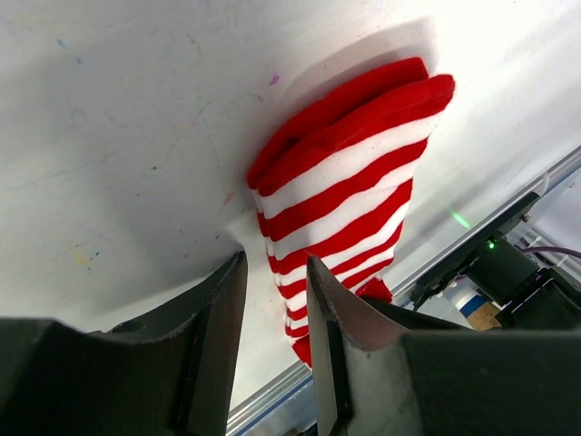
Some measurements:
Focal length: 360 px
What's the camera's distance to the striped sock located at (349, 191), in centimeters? Roughly 13.8 centimeters from the viewpoint.
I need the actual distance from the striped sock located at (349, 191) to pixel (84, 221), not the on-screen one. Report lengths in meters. Estimated: 0.090 meters.
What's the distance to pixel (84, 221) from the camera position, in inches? The depth is 3.6 inches.
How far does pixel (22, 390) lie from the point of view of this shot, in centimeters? 3.3 centimeters.
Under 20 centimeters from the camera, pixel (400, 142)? yes
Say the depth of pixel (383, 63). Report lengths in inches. Approximately 4.6 inches.
